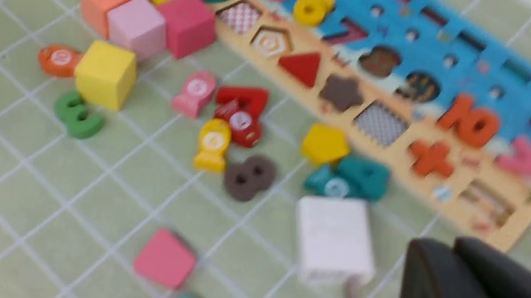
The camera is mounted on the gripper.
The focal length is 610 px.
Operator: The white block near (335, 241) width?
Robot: about 4.7 centimeters
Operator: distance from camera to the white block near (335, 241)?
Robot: about 40.4 centimeters
